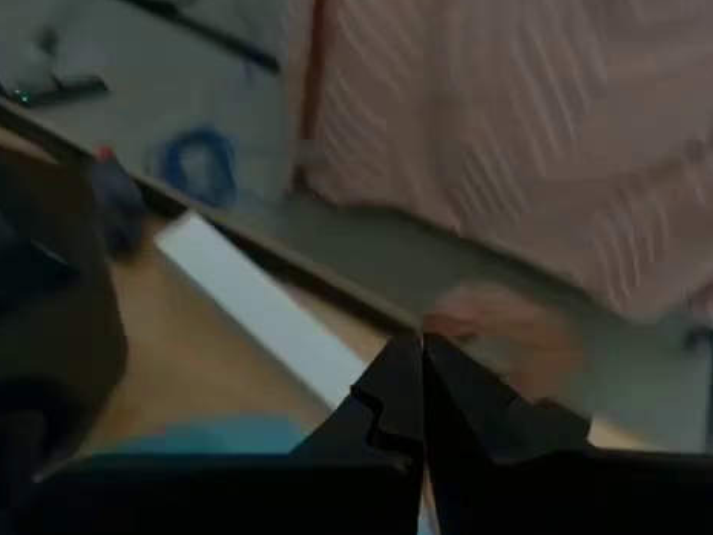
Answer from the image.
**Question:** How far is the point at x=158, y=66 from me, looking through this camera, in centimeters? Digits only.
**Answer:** 161.6

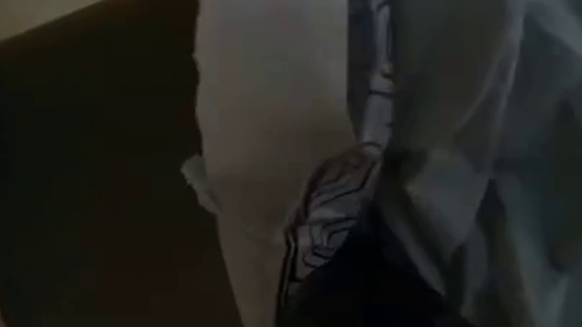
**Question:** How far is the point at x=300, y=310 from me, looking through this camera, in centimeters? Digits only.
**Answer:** 7.2

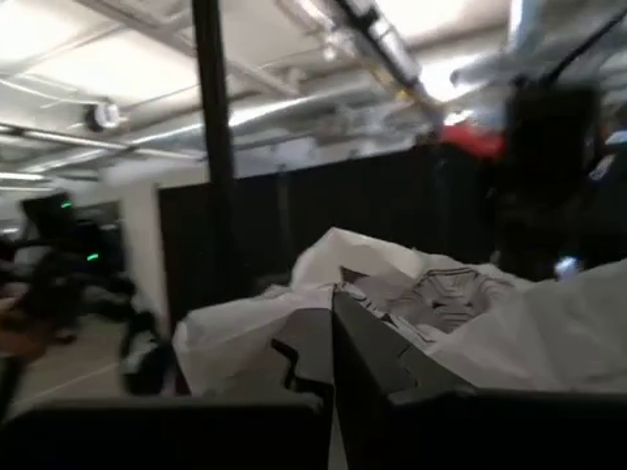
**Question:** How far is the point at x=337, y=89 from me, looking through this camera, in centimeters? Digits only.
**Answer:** 459.8

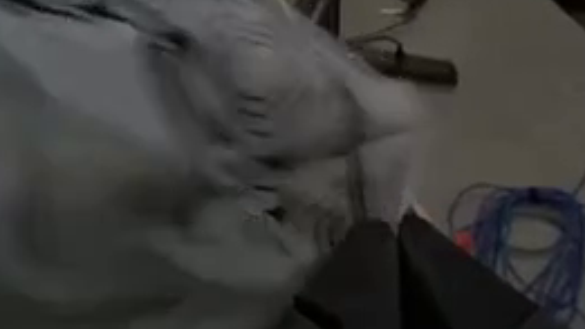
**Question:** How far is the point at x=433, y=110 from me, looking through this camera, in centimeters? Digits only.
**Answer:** 143.4

